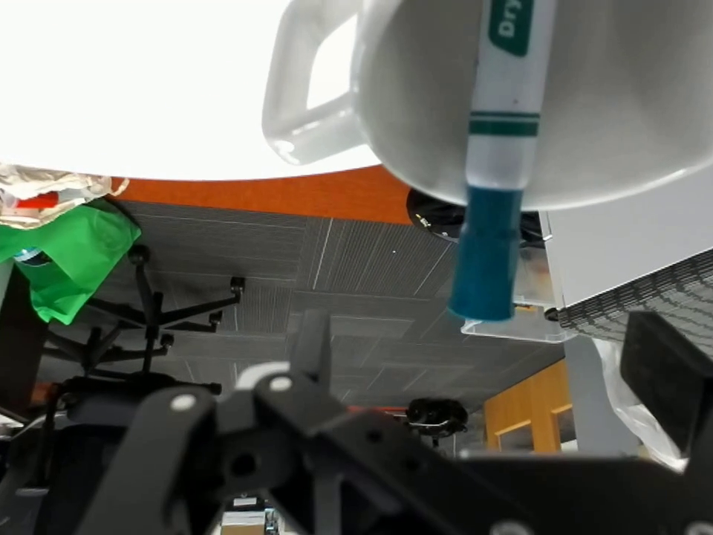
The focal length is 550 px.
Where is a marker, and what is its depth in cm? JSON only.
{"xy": [503, 159], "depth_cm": 12.7}
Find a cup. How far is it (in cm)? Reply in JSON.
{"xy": [636, 111], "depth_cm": 13.2}
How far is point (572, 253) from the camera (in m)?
1.040
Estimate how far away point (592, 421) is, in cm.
234.3
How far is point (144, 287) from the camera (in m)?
2.047
